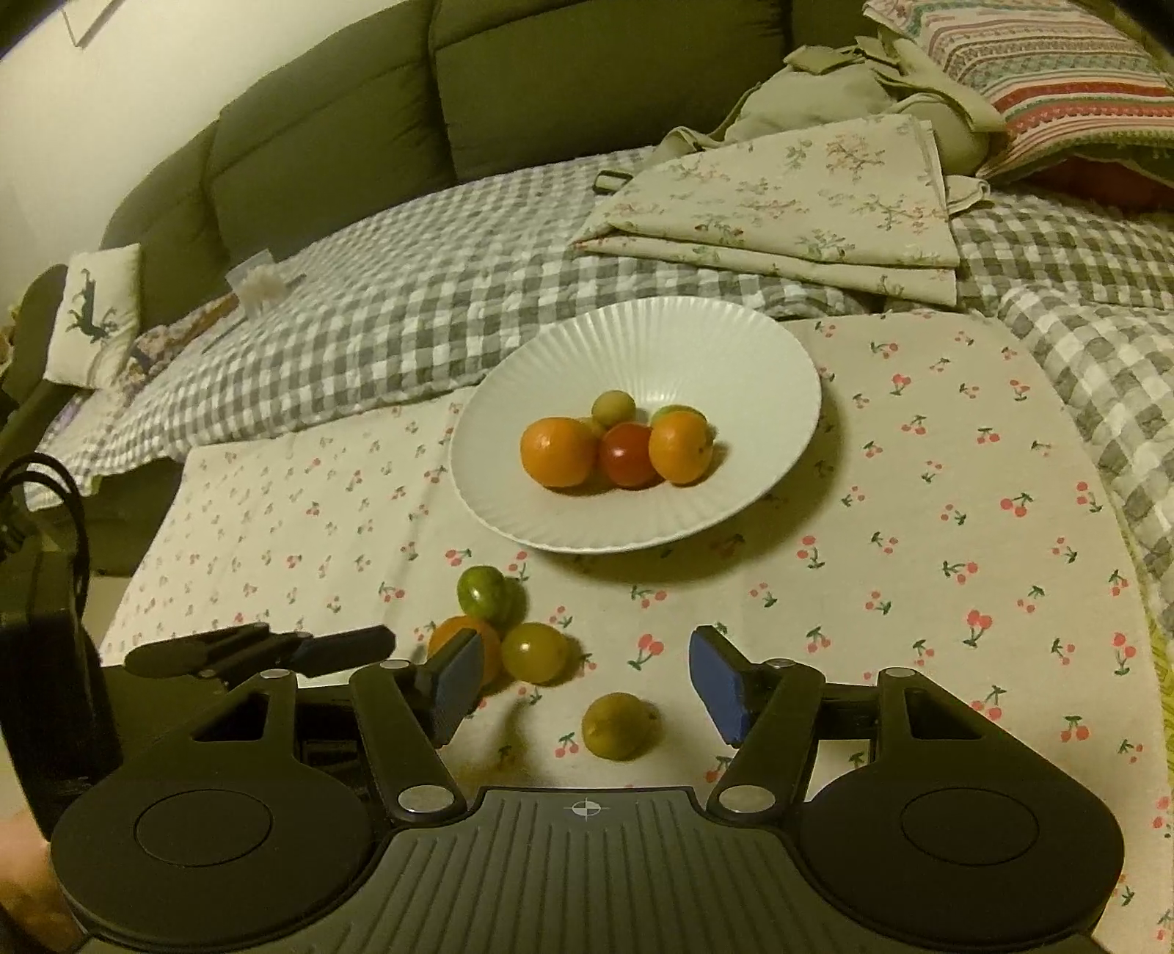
* **the yellow-green fruit at column 536, row 652 width, estimated:** 31 mm.
* **measured distance the small yellow fruit at column 618, row 725 to the white plate at column 734, row 346:** 236 mm.
* **the yellow-green fruit at column 536, row 652 vs the white plate farther:** The white plate.
* **the green fruit at column 483, row 591 range from camera:** 272 mm.
* **sensor-to-small yellow fruit at column 618, row 725 distance:** 208 mm.
